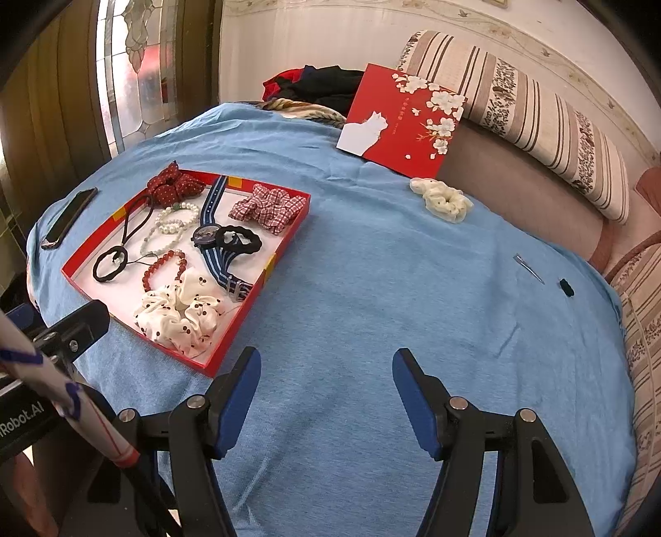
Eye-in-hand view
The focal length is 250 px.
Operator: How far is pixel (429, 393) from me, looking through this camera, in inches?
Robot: It's about 3.1 inches away.
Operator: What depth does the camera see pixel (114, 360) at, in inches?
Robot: The camera is 7.1 inches from pixel (114, 360).
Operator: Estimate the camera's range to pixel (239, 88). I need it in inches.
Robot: It's 35.7 inches away.
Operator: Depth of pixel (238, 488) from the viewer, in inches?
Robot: Estimated at 5.6 inches.
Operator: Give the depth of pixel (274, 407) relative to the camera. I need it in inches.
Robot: I'd estimate 7.4 inches.
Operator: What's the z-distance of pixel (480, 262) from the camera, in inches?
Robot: Somewhere near 13.6 inches.
